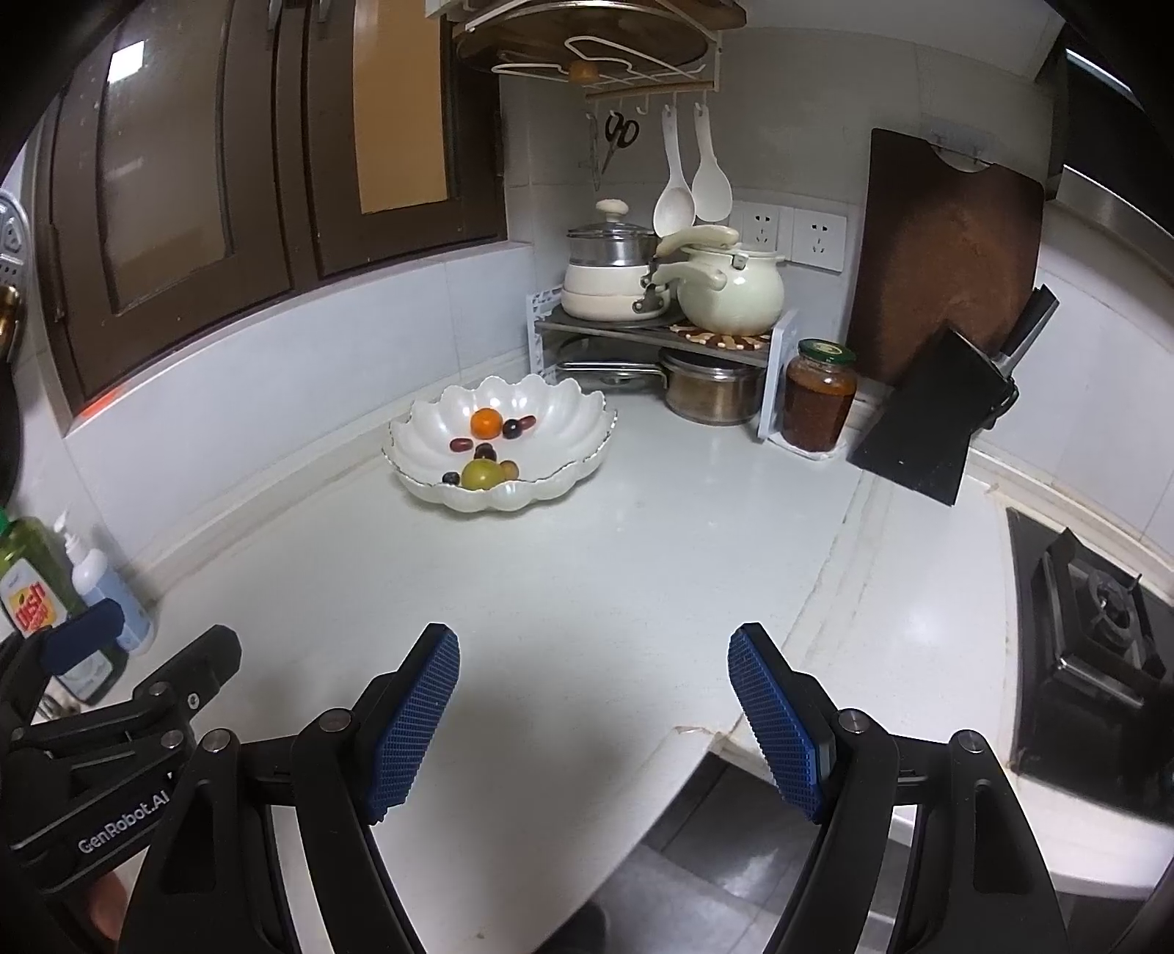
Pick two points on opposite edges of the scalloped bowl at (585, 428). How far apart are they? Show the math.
Actual span ~ 27.1 cm
Edges: (384, 450), (608, 437)
Span in the image = sqrt((608 - 384)**2 + (450 - 437)**2) = 224 px
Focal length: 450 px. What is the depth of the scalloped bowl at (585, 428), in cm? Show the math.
Depth = focal length * actual span / span in the image = 450 * 27.1 / 224 = 54.4 cm
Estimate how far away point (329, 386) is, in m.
0.517
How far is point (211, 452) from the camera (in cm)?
40.6
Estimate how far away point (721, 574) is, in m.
0.412
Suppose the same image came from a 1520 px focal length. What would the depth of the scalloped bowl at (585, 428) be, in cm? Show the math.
Depth = focal length * actual span / span in the image = 1520 * 27.1 / 224 = 183.9 cm
